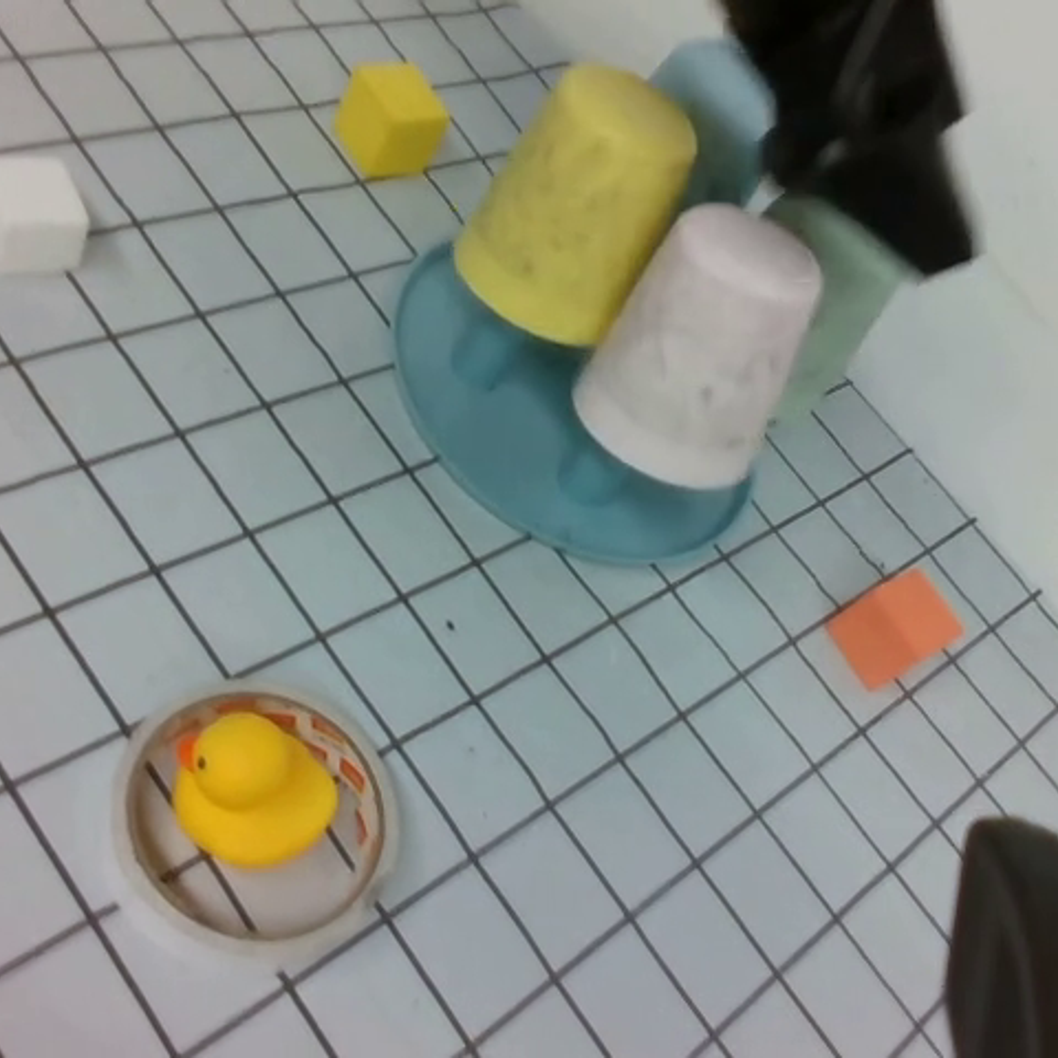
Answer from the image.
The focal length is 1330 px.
Please work out how wide the yellow block @ [389, 122] is. Tell me briefly.
=> 5.4 cm
open gripper how much for the orange block @ [898, 622]? Tell me briefly.
=> roughly 5.0 cm
